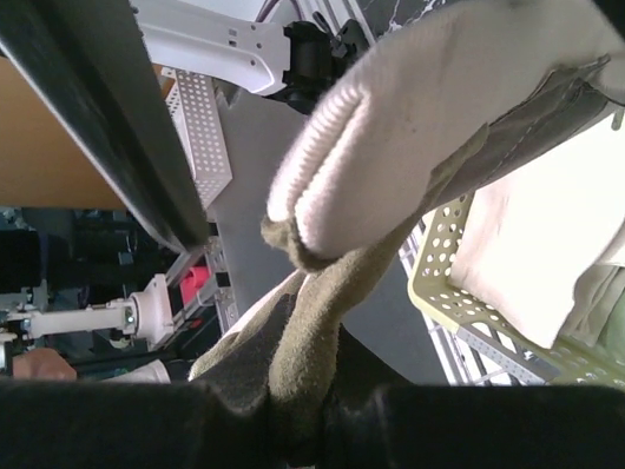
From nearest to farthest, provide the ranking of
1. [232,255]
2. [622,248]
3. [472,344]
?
[622,248] → [472,344] → [232,255]

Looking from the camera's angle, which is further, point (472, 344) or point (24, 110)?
point (24, 110)

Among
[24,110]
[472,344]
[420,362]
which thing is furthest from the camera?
[24,110]

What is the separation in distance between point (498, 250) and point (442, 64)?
359 mm

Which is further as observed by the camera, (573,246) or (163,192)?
(573,246)

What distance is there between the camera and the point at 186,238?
0.069 meters

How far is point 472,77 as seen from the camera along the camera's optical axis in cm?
7.4

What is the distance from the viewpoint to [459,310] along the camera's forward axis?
406 millimetres

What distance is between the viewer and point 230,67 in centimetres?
45.5

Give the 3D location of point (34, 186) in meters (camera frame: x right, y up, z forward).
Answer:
(-0.755, 0.130, 1.250)

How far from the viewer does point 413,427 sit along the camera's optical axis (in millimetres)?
31

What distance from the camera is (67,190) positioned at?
130.6 centimetres

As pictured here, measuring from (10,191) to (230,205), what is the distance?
0.734 metres

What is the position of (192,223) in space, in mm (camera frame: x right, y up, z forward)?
(-18, 2, 69)

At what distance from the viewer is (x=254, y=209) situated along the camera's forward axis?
82.4 centimetres

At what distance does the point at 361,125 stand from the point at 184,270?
937mm

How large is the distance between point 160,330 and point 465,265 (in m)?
0.751

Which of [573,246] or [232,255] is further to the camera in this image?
[232,255]

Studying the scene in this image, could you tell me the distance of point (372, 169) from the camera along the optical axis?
0.228 feet

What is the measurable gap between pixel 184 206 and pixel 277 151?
711mm

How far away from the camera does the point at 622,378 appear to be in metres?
0.339

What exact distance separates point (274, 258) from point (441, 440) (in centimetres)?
74.0

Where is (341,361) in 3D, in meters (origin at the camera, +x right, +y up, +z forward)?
(0.005, -0.024, 0.087)
